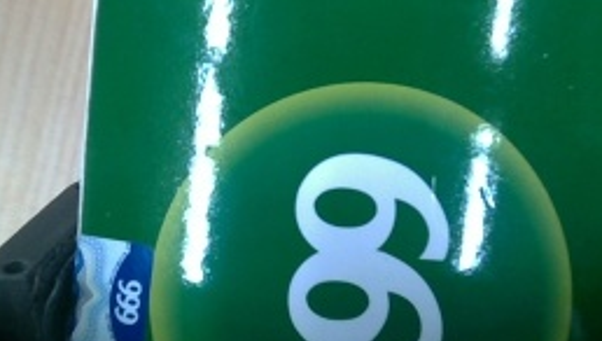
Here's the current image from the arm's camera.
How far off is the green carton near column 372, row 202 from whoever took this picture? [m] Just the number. 0.072
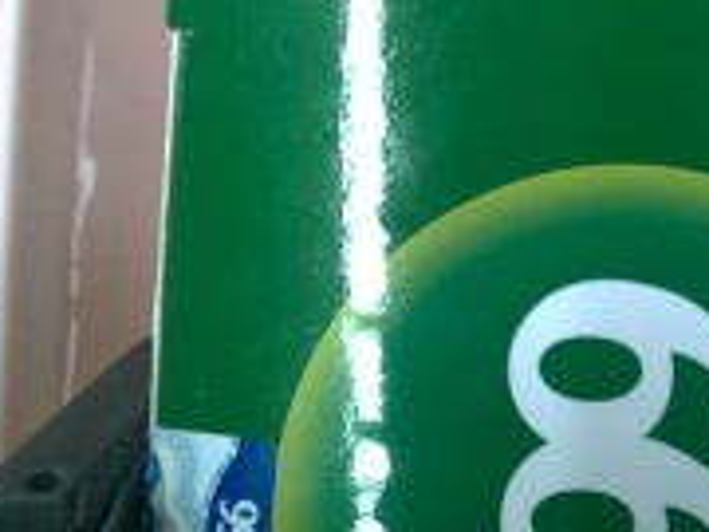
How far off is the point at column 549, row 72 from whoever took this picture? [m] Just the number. 0.072
